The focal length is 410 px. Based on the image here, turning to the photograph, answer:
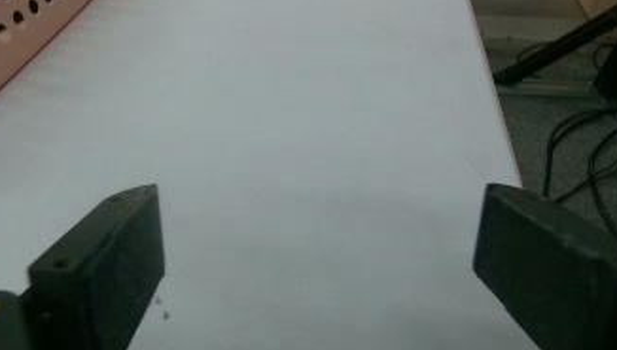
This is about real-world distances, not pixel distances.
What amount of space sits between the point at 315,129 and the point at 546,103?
1.248 m

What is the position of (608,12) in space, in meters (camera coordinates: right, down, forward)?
(0.751, -0.408, 1.082)

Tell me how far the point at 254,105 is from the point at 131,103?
0.065 m

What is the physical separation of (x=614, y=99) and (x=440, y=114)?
1308 mm

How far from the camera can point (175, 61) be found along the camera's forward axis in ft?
0.756

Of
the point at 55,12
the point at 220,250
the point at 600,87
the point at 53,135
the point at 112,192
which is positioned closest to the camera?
the point at 220,250

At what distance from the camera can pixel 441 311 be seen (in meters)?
0.127

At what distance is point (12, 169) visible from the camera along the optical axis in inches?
6.95

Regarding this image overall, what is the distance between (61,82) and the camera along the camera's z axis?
222 millimetres

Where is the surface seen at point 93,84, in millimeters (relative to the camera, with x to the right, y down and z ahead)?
(-118, -50, 219)

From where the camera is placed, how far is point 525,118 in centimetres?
117.8

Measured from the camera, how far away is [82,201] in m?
0.161

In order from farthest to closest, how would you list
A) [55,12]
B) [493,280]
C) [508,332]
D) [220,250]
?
[55,12] → [220,250] → [508,332] → [493,280]

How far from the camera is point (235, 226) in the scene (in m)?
0.150

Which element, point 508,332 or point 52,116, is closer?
point 508,332

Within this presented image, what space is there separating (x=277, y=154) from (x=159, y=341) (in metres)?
0.086

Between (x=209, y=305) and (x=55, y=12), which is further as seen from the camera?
(x=55, y=12)

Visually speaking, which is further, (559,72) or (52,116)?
(559,72)

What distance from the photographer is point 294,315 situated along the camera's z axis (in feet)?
0.416

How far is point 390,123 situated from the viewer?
7.31 inches

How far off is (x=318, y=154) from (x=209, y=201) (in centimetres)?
5.0

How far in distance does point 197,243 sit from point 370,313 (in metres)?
0.065

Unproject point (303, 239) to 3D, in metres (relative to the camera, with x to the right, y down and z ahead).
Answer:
(-0.002, 0.023, 0.146)
